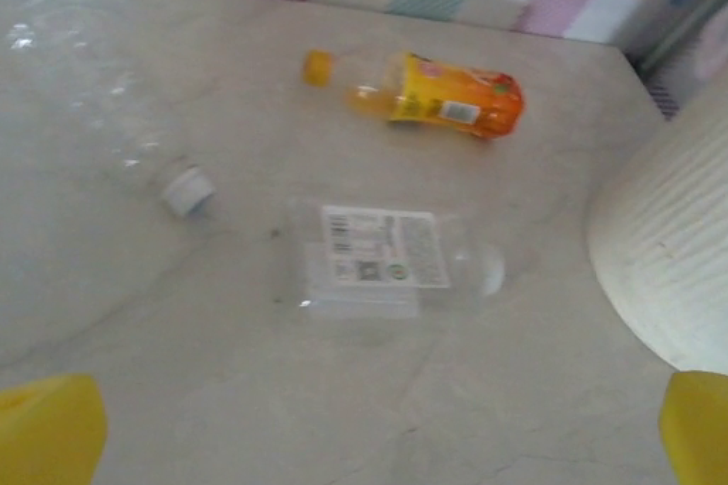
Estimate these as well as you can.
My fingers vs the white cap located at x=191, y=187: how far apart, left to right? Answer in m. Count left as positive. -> 0.125
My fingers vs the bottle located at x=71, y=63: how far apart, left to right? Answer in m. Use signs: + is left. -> 0.234
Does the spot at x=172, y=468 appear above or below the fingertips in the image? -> below
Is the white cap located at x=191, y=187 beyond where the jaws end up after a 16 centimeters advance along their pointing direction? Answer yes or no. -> yes
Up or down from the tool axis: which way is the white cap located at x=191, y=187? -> down
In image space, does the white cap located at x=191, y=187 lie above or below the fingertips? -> above
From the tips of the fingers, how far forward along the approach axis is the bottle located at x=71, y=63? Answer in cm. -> 35.6
